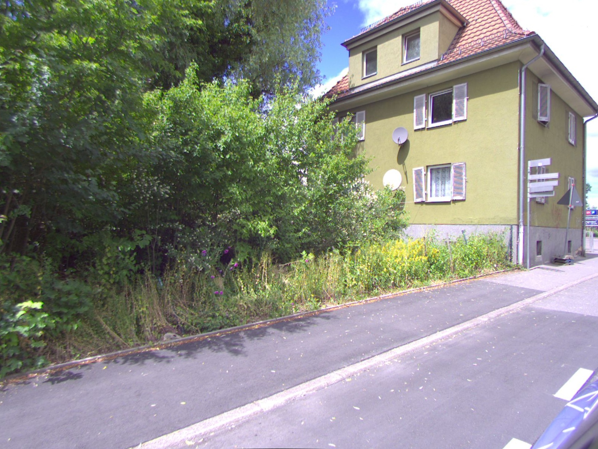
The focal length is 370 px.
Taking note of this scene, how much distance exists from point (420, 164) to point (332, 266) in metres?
9.28

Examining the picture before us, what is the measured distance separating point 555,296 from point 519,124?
6.39 meters

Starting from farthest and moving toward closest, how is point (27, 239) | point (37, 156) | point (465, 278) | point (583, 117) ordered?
point (583, 117) → point (465, 278) → point (27, 239) → point (37, 156)

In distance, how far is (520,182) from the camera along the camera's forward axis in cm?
1223

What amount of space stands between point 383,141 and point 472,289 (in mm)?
8949

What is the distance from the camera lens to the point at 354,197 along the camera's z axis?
978 cm

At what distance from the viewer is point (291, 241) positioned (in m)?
7.02

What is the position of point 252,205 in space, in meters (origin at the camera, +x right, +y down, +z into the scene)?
(-0.87, -0.34, 6.88)

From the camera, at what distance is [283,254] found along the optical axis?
753 cm

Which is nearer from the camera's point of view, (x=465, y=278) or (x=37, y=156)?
(x=37, y=156)

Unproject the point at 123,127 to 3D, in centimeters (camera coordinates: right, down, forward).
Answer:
(-246, -130, 506)

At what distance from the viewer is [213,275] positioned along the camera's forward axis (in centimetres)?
620

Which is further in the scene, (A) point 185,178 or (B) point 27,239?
(A) point 185,178

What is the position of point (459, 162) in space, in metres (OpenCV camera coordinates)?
(5.71, -2.13, 13.49)

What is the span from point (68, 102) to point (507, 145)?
12795mm

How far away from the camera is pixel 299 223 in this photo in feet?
27.3

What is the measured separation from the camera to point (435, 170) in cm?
1454

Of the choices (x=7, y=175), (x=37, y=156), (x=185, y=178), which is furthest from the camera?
(x=185, y=178)

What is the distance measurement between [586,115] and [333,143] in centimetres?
1714

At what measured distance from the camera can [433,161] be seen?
14.3 meters

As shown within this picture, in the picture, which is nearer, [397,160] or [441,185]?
[441,185]

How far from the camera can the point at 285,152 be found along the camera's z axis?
6753mm

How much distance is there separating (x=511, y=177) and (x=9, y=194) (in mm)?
13183
